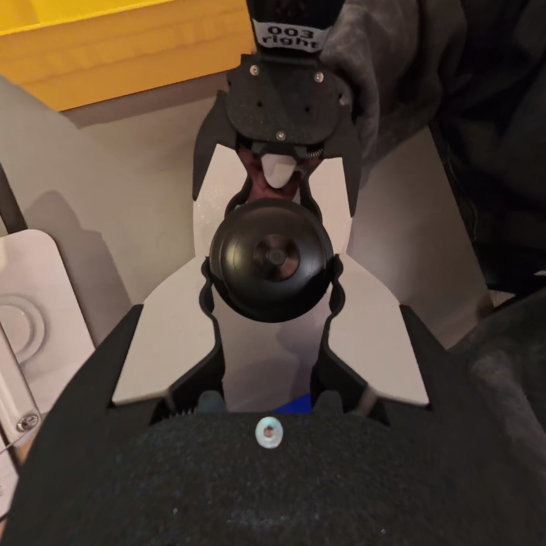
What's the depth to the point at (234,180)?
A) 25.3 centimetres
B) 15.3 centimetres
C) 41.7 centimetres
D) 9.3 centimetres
B

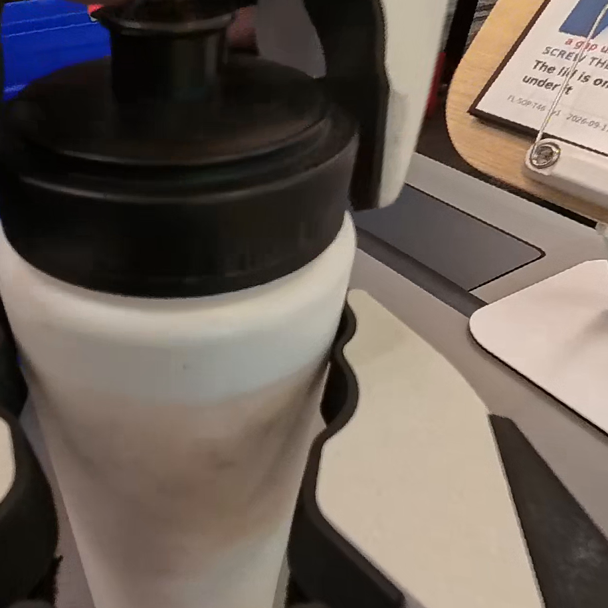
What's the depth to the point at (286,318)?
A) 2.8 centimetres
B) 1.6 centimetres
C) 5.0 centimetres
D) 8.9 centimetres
D

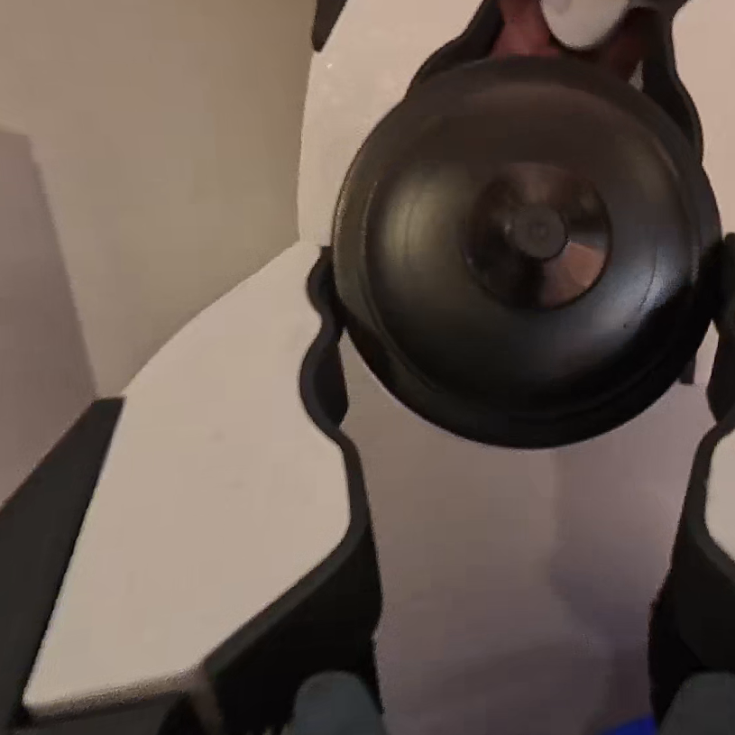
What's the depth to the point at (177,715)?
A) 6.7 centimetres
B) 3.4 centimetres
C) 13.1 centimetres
A

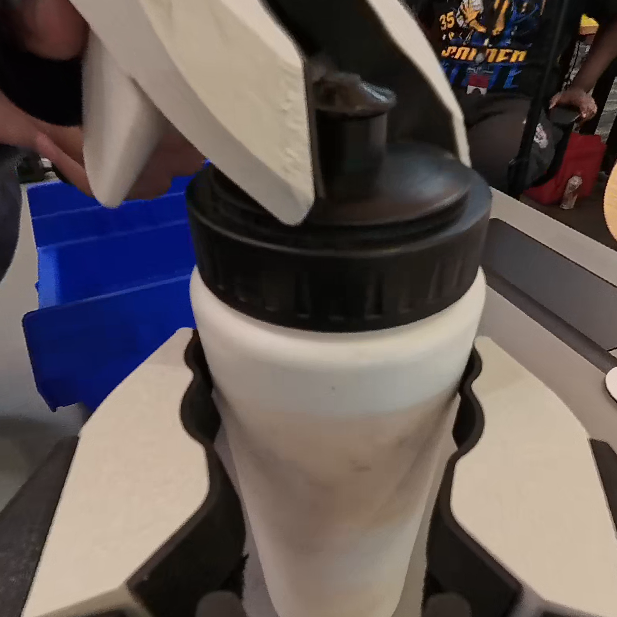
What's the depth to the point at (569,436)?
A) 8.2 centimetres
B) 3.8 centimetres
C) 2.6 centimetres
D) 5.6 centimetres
A

